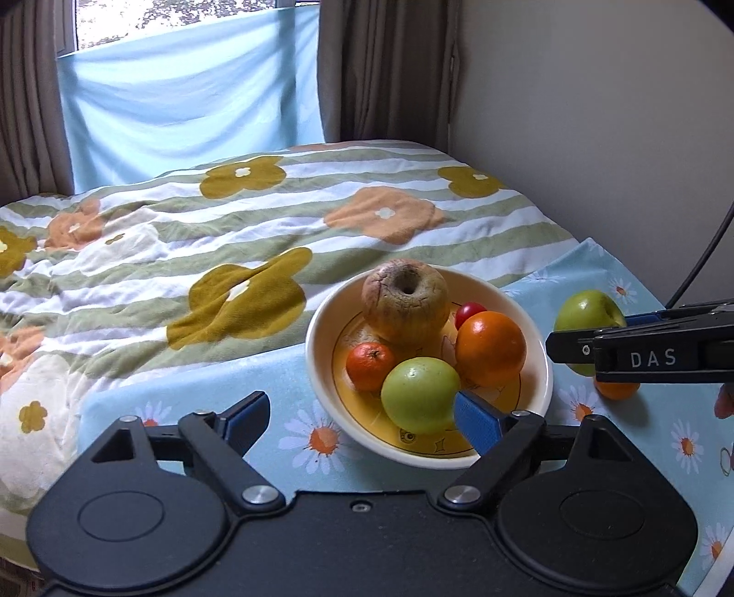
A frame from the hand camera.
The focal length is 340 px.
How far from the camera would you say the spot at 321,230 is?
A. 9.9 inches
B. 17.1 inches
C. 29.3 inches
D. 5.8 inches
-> C
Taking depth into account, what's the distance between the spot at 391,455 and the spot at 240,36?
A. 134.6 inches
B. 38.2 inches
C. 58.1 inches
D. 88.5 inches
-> C
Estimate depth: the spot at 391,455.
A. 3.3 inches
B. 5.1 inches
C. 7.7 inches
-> C
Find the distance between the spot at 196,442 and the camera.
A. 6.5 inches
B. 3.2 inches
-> B
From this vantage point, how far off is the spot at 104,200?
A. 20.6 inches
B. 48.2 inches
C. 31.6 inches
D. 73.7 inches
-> C
